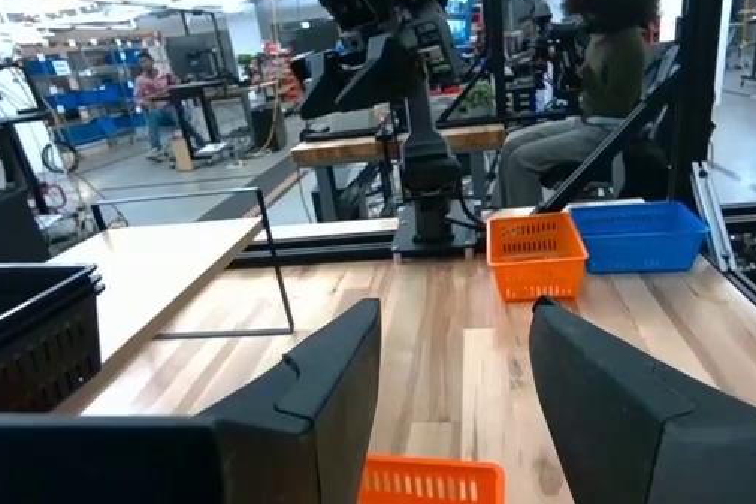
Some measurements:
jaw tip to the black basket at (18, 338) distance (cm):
25
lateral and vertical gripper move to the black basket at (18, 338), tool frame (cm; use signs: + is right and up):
(-21, -7)
